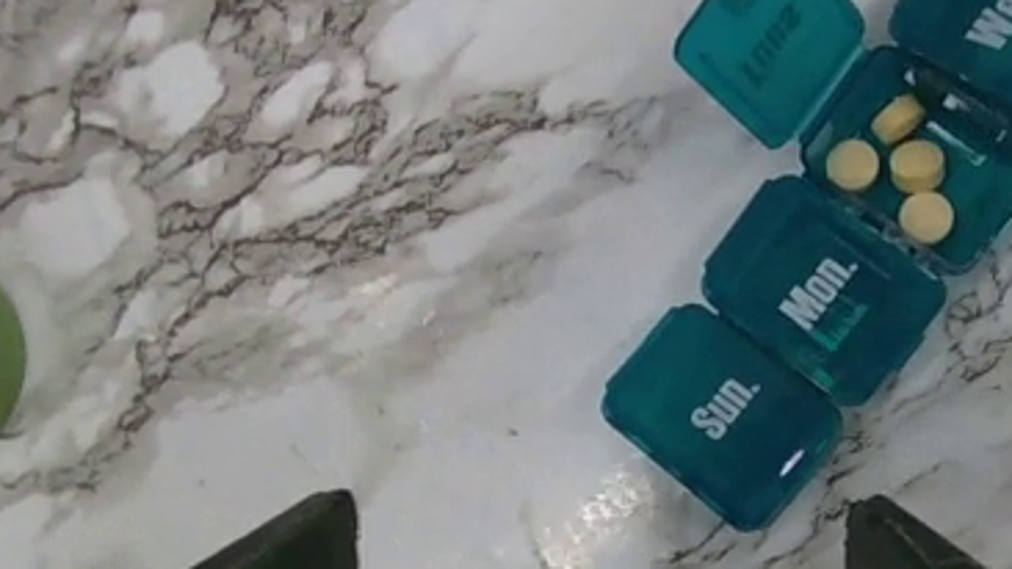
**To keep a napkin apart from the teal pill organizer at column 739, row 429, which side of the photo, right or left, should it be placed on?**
Left.

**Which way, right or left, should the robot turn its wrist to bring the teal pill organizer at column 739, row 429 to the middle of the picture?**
Right.

